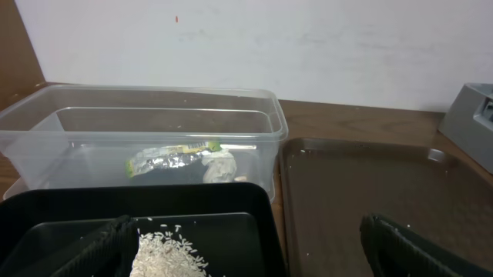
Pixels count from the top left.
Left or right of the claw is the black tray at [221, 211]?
left
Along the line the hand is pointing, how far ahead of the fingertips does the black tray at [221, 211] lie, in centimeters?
15.9 cm
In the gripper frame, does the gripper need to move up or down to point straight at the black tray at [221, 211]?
down
